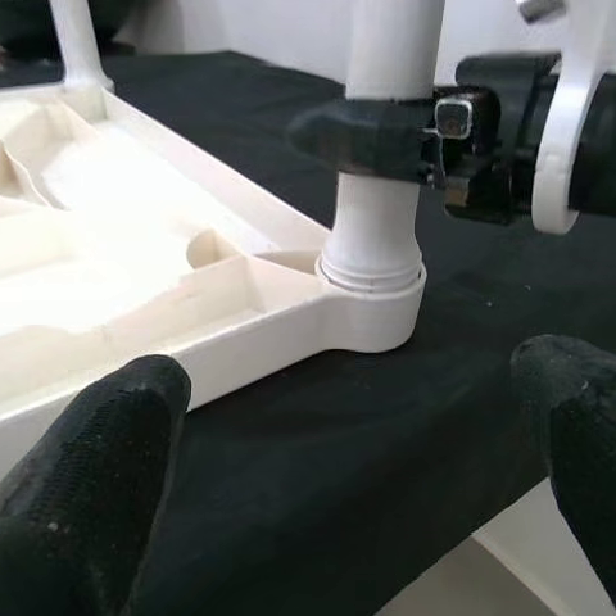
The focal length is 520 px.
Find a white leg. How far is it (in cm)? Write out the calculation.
Pixel: (73, 19)
Endpoints: (60, 47), (96, 41)
Size in pixels = √((96 - 60)² + (47 - 41)²) = 36 px
Real size ≈ 3.8 cm
Distance = focal length · real size / size in pixels = 520 · 3.8 / 36 = 54.9 cm
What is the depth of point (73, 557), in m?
0.06
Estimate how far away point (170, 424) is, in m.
0.09
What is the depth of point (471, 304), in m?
0.32
